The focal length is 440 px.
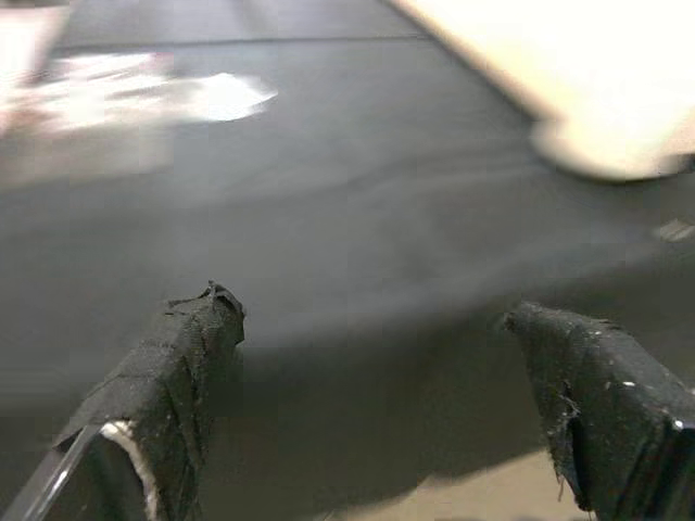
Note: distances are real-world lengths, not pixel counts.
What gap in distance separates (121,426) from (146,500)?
0.49 inches

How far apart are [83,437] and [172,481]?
0.057 feet

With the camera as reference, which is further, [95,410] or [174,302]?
[174,302]

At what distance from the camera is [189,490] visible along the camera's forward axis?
0.07 m

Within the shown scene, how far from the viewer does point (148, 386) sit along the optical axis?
0.07m

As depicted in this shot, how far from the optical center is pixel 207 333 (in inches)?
3.33

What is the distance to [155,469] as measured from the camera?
65 millimetres

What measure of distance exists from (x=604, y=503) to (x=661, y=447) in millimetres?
17

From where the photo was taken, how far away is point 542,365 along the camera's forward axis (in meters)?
0.09

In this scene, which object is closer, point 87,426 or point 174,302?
point 87,426

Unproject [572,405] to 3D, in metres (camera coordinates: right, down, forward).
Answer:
(0.041, 0.026, 0.079)

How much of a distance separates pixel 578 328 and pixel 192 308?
0.07 meters

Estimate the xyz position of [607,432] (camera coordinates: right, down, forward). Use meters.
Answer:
(0.041, 0.027, 0.070)

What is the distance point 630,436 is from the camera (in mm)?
64

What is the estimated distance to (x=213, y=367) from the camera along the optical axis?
0.09 meters

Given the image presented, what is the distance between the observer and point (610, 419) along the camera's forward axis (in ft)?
0.23

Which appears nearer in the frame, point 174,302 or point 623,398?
point 623,398

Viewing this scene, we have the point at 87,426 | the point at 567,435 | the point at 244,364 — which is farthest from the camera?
the point at 244,364

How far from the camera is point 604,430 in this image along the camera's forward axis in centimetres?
7.1

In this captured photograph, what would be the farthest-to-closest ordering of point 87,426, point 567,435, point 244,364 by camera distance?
point 244,364
point 567,435
point 87,426

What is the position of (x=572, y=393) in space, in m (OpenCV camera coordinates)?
(0.041, 0.024, 0.080)

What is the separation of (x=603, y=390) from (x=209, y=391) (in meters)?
0.07
